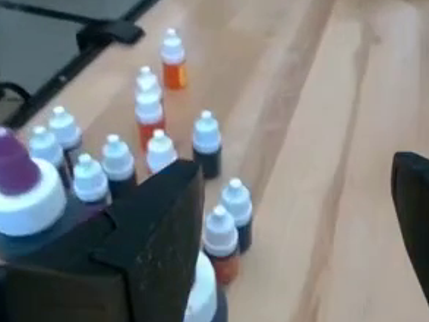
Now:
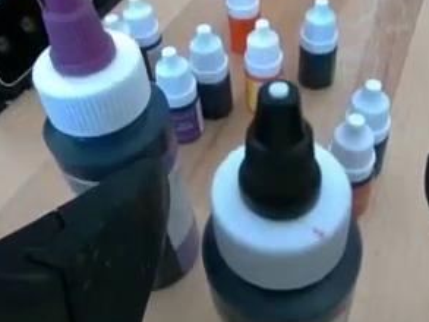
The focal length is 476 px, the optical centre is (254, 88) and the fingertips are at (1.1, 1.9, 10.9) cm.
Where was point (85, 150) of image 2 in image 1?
[17, 244]
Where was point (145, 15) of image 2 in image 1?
[68, 124]
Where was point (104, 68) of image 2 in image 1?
[33, 188]
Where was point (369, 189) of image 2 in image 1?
[237, 261]
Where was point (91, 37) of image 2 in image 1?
[24, 169]
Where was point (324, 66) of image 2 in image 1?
[212, 162]
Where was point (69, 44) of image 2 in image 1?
[9, 175]
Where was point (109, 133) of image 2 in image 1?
[35, 232]
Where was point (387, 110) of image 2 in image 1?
[247, 199]
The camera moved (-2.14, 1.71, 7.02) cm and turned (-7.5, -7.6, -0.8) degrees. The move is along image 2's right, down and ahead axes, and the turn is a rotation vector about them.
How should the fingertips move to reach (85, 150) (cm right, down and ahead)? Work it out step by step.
Match in image 1: (17, 244)
Lens distortion: small, but there's too little parallax to triangulate reliably
Depth by eye: about 12.0 cm
Right of the camera = (x - centre x) * depth / focal length = (85 - 254) * 12.0 / 476 = -4.3 cm
Down from the camera = (y - centre y) * depth / focal length = (150 - 88) * 12.0 / 476 = 1.6 cm
Offset = (right, down, depth) - fingertips = (-4.3, 1.6, 12.0) - (1.1, 1.9, 10.9) = (-5.4, -0.3, 1.1) cm
Between the fingers? no
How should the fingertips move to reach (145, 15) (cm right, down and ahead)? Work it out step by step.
Match in image 1: (68, 124)
Lens distortion: small
Corrected for the turn = (68, 124) rotated by (7.5, 7.6, 0.8) degrees = (138, 59)
Shift in y = 59 - 15 = 44 px
Pixels from centre = 59 - 88 = -29 px
Depth = (focal length * move down - pixels from centre * move ahead) / shift = (476 * 1.71 - (-29) * 7.02) / 44 = (813.96 - (-203.58)) / 44 = 1017.54 / 44 = 23.1 cm
Right of the camera = (x - centre x) * depth / focal length = (145 - 254) * 23.1 / 476 = -5.3 cm
Down from the camera = (y - centre y) * depth / focal length = (15 - 88) * 23.1 / 476 = -3.5 cm
Offset = (right, down, depth) - fingertips = (-5.3, -3.5, 23.1) - (1.1, 1.9, 10.9) = (-6.4, -5.4, 12.2) cm
Between the fingers? no
